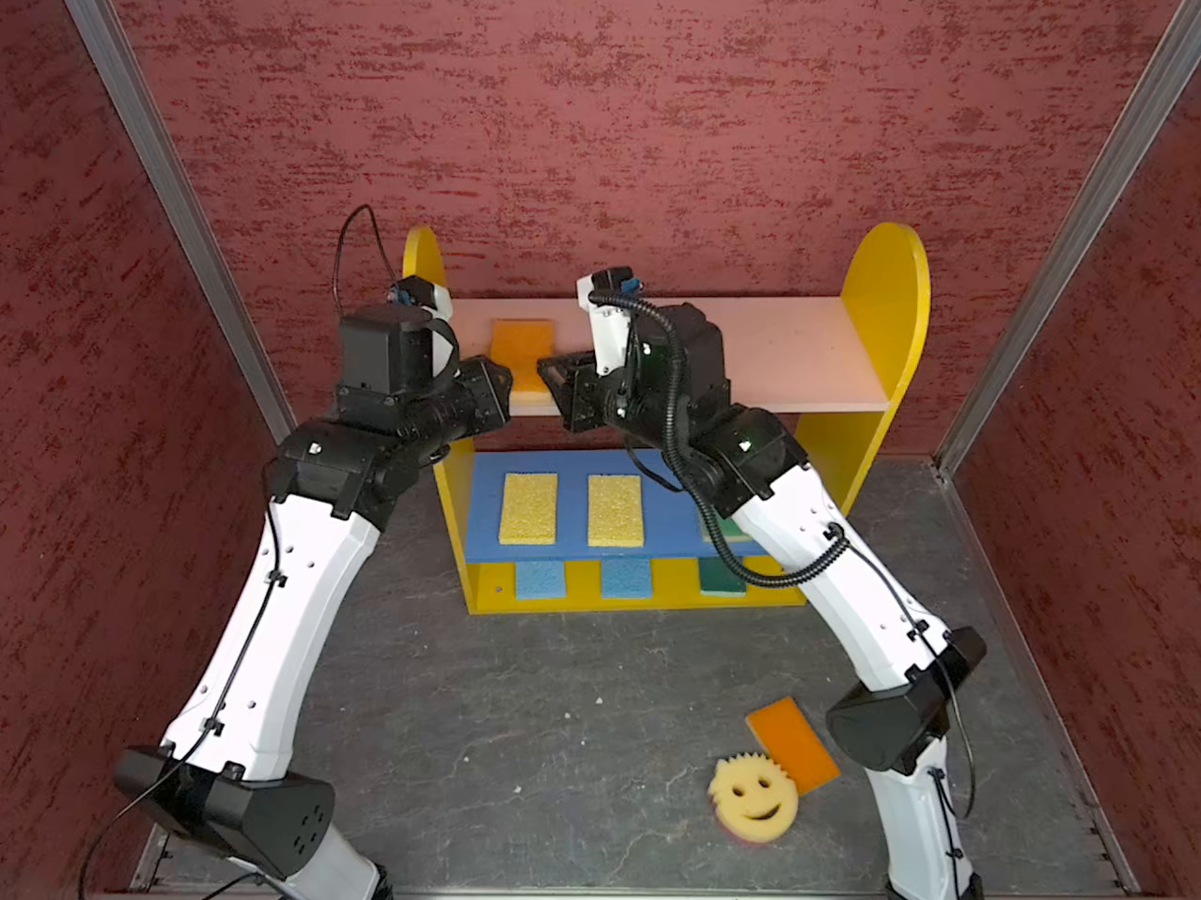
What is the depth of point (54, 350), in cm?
70.9
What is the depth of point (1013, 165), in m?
0.883
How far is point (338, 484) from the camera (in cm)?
46.5
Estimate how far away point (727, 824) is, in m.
0.814
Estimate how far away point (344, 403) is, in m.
0.512
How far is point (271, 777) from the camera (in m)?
0.433
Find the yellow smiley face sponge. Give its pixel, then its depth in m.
(751, 797), 0.824 m
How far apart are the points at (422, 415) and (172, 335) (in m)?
0.575
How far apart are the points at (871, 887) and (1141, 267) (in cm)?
82.6
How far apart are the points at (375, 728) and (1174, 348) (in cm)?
109.1
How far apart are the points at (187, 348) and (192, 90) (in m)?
0.320
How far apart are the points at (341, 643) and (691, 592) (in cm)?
52.3
